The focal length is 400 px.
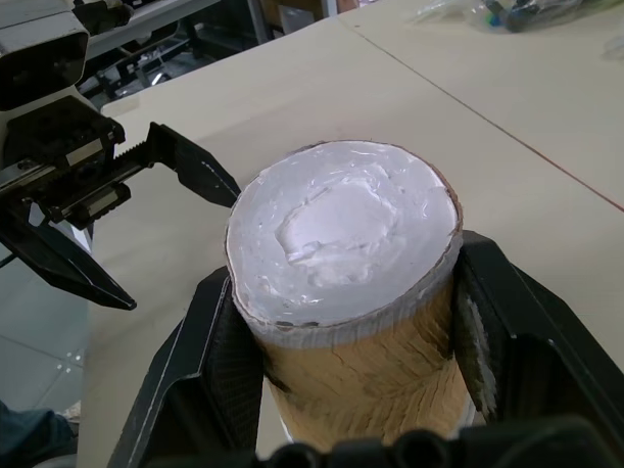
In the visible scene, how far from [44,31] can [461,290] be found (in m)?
0.17

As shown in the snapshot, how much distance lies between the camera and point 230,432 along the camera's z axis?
0.07 metres

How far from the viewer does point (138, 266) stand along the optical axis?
12.37 inches

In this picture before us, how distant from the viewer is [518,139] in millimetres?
336

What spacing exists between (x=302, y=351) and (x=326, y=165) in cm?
4.1

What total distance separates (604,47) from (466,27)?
165 millimetres

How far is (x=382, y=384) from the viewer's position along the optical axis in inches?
2.91

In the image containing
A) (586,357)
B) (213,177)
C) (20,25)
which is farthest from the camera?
(213,177)

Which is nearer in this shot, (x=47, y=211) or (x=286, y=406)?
(x=286, y=406)

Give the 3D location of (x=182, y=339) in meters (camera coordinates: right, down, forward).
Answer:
(-0.022, 0.018, 0.069)

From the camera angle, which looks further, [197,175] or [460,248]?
[197,175]

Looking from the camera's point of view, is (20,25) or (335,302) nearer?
(335,302)

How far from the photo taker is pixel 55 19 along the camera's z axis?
15.1cm

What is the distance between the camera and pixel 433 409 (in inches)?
3.34

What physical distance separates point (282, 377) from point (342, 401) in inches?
0.49

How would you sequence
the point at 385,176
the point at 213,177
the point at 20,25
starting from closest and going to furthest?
the point at 385,176
the point at 20,25
the point at 213,177

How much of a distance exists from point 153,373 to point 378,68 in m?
0.50

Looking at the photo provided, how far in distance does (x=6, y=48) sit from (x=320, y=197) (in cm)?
13.7

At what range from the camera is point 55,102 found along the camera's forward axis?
0.612 feet

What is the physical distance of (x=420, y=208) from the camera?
7.6 centimetres

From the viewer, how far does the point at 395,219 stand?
2.98 inches

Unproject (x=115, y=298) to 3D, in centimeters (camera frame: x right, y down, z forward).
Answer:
(-7.7, 2.6, 15.7)

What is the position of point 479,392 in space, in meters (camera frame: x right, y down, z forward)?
(0.030, 0.029, 0.072)
